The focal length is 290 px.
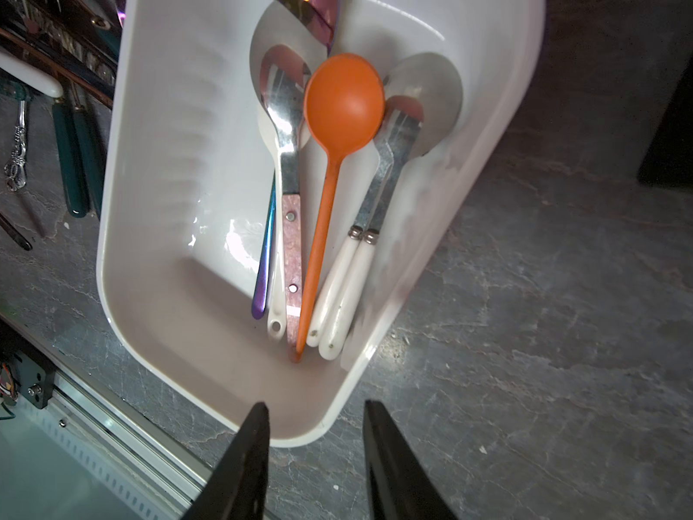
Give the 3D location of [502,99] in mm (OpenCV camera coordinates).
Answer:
(51, -50, 103)

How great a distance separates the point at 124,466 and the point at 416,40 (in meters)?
0.48

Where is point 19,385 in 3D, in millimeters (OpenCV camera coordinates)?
(-402, 145, 317)

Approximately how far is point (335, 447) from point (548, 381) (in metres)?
0.16

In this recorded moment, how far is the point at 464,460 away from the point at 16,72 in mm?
433

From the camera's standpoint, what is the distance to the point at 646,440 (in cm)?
19.0

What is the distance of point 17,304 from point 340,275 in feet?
1.28

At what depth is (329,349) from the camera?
0.639 feet

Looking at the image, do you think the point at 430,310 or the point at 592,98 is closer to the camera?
the point at 592,98

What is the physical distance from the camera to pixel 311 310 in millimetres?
197

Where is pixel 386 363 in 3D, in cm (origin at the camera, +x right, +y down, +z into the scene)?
(2.7, 6.9, 21.4)

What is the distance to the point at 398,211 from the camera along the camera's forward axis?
177 millimetres

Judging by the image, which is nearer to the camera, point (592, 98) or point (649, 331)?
point (592, 98)

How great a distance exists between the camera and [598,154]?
0.517 feet

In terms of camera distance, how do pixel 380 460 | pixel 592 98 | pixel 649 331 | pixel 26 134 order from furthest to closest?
pixel 26 134 → pixel 649 331 → pixel 592 98 → pixel 380 460

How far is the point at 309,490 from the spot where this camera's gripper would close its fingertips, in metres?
0.22

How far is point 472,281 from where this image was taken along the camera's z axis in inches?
7.33

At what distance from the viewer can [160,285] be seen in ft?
0.66

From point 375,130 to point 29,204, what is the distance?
0.34 metres

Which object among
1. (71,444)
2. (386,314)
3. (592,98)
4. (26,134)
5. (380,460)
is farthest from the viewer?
(71,444)

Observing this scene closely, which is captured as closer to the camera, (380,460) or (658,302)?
(380,460)

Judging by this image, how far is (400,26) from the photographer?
6.14 inches

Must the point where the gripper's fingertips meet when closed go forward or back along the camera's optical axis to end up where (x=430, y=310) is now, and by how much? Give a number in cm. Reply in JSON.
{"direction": "forward", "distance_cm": 10.1}

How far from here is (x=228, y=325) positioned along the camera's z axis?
8.55 inches

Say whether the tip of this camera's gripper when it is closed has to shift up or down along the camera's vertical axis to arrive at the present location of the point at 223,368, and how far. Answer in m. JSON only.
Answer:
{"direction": "down", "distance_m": 0.020}

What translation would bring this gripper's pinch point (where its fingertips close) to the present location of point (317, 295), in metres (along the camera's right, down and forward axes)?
(-0.011, -0.027, 0.103)

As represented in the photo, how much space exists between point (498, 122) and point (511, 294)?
0.362 feet
